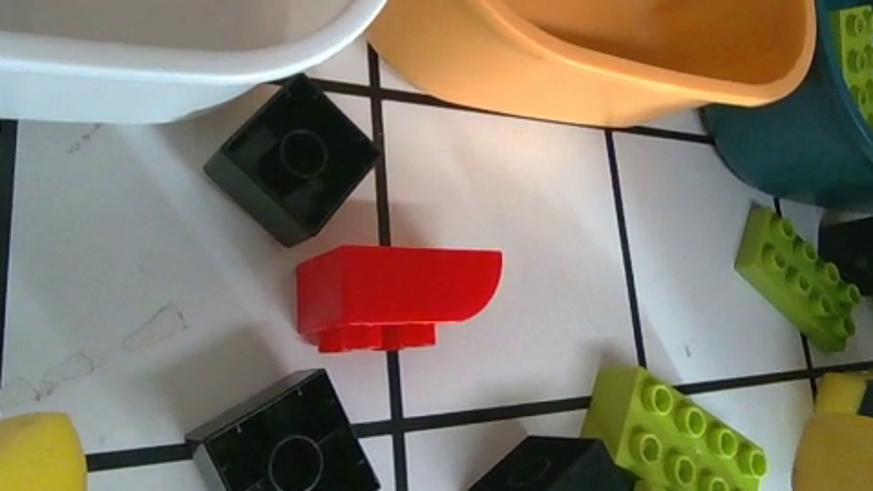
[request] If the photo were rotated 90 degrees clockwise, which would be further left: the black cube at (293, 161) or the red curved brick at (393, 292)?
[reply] the red curved brick
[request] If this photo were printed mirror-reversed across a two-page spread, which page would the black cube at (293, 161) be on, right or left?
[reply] right
